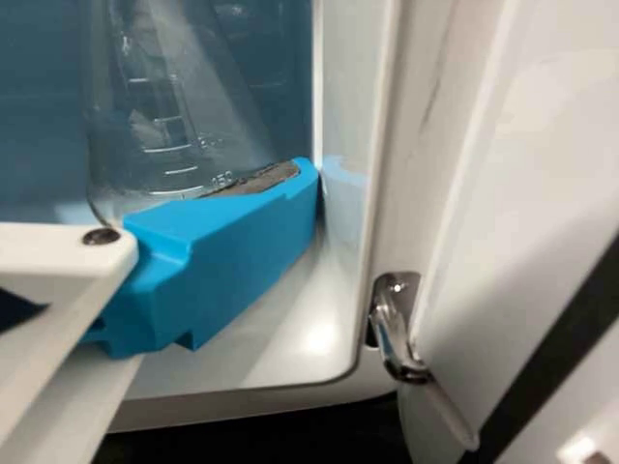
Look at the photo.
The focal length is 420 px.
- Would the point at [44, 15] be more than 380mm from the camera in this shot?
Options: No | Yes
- No
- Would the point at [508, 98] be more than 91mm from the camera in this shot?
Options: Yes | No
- No
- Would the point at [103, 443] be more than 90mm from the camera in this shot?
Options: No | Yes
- Yes
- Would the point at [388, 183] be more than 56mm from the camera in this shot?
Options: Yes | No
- Yes
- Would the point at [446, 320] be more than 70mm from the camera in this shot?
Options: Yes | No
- Yes
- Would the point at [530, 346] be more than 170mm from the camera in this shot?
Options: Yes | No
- No
